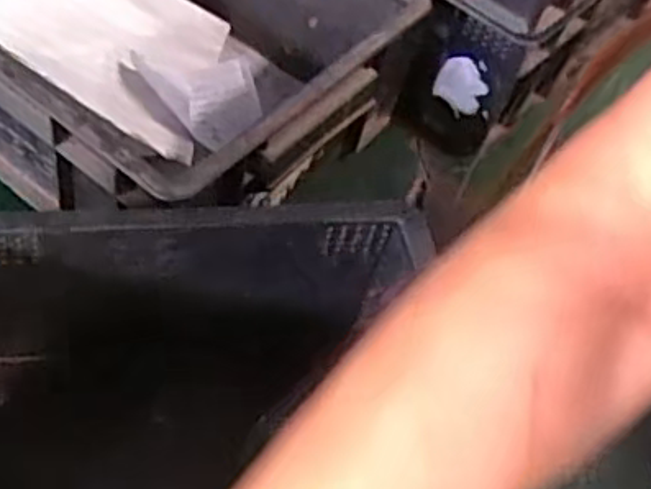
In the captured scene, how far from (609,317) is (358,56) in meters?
0.315

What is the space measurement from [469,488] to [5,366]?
31.4 cm

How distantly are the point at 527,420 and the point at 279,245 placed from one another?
223mm

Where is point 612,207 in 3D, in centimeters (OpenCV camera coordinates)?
(8.0, -1.1, 26.8)

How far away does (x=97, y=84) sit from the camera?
23.90 inches

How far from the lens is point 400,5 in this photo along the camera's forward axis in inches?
23.76

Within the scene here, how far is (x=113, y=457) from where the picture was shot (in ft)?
1.591

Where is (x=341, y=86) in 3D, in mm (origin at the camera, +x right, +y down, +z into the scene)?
(9, -93, 539)

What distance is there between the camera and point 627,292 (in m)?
0.272

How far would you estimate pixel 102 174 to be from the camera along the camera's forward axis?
489 mm

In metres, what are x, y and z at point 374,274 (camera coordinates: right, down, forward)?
(0.026, 0.016, 0.507)

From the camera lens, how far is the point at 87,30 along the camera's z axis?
2.064 feet

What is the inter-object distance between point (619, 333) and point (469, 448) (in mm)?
54

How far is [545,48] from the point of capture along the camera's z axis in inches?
23.84

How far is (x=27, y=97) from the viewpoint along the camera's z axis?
0.495 metres

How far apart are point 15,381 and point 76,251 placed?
0.100 m

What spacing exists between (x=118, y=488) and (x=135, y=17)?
1.167 ft

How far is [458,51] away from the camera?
0.639 metres
